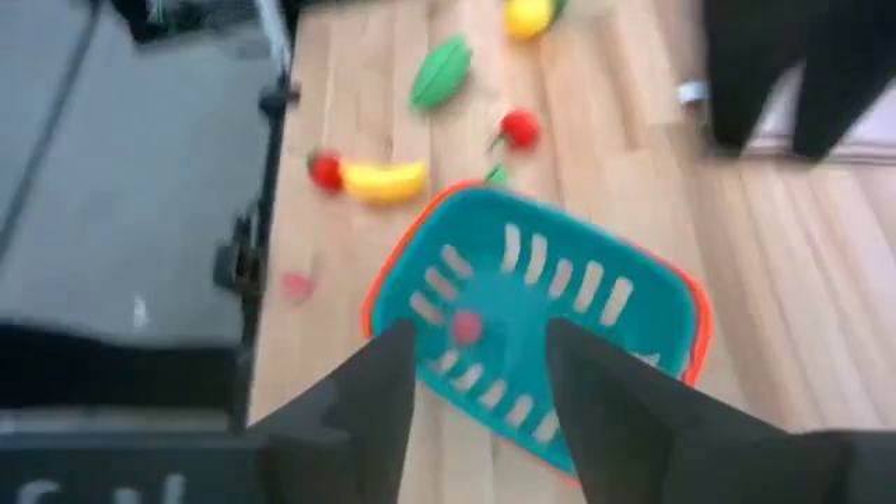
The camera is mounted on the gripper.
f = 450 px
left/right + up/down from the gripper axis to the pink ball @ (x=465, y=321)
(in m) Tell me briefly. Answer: Move 0.008 m right and 0.150 m down.
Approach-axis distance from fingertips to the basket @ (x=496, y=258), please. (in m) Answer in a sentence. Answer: The gripper's remaining advance to be level with the basket @ (x=496, y=258) is 0.311 m.
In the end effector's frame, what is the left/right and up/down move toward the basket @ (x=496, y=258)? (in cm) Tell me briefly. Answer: Move 3.8 cm right and 10.0 cm down.
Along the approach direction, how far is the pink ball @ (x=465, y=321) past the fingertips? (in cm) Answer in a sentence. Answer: The forward offset of the pink ball @ (x=465, y=321) from the gripper's fingertips along the tool axis is 27.6 cm.
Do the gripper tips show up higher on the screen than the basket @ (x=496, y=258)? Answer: No.
